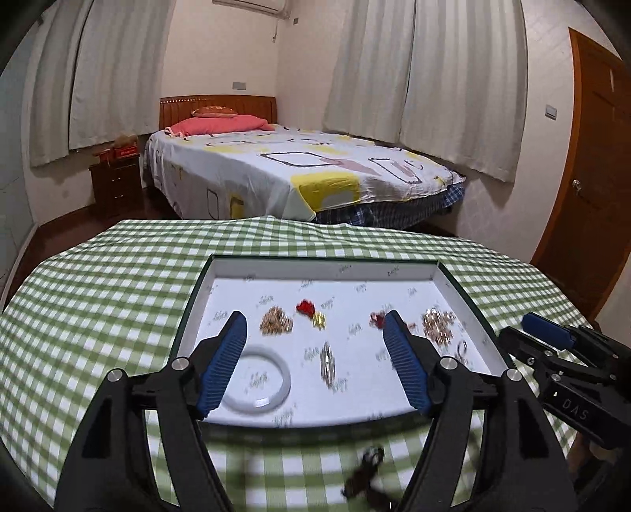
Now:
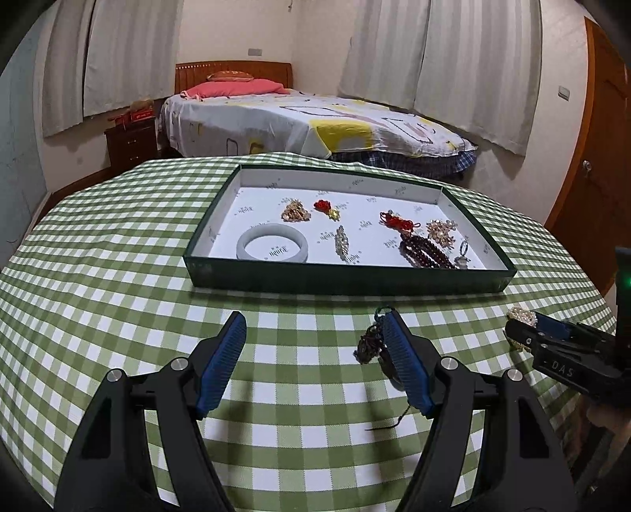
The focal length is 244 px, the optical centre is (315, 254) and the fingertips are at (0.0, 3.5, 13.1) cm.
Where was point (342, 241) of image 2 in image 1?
[328, 365]
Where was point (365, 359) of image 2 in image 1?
[352, 494]
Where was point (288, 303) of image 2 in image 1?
[272, 445]
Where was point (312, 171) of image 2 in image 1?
[294, 260]
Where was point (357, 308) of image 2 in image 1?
[345, 447]
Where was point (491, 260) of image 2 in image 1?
[490, 353]
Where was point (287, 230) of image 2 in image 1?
[267, 352]
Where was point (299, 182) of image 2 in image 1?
[279, 273]
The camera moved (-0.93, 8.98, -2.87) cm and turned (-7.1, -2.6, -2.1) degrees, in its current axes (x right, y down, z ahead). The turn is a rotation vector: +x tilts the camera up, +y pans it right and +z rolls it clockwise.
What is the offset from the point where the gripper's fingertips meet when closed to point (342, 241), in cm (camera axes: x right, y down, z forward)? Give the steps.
In image 1: (328, 365)
Lens distortion: too large to triangulate
Depth: about 25.0 cm
Right of the camera = (x - centre x) * depth / focal length = (342 - 315) * 25.0 / 244 = 2.8 cm
Down from the camera = (y - centre y) * depth / focal length = (241 - 254) * 25.0 / 244 = -1.3 cm
Offset = (right, down, depth) - fingertips = (2.8, -1.3, 25.0) - (0.0, 3.5, 13.1) = (2.8, -4.8, 11.9) cm
If I closed now, would that point be between the fingertips? no
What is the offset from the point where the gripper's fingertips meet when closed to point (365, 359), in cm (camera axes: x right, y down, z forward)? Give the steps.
In image 1: (352, 494)
Lens distortion: too large to triangulate
Depth: about 15.7 cm
Right of the camera: about 3.5 cm
Down from the camera: about 7.4 cm
Offset = (right, down, depth) - fingertips = (3.5, 7.4, 15.7) - (0.0, 3.5, 13.1) = (3.5, 3.9, 2.6) cm
If I closed now, would that point be between the fingertips? no
